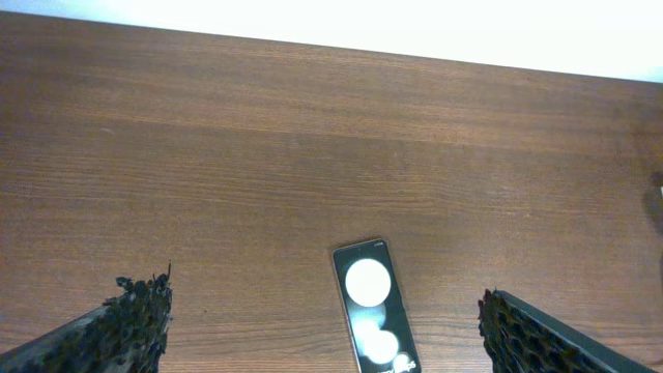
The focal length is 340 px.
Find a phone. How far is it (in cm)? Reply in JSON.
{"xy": [383, 341], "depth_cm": 39.5}
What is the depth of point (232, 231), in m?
0.412
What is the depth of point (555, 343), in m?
0.071
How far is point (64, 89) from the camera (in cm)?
43.2
